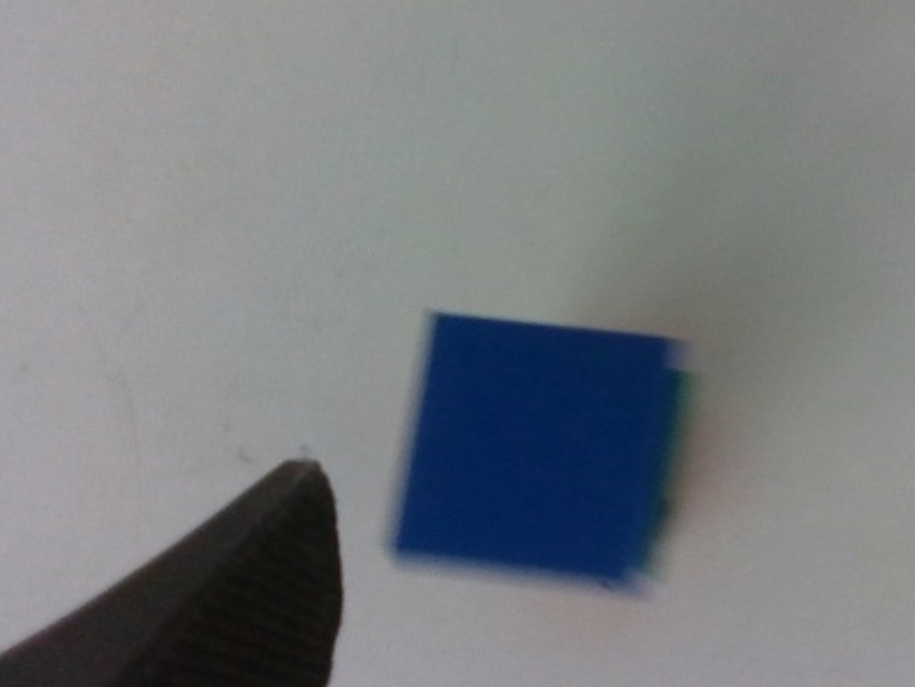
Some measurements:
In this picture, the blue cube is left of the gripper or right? left
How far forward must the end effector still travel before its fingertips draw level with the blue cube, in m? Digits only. 0.093
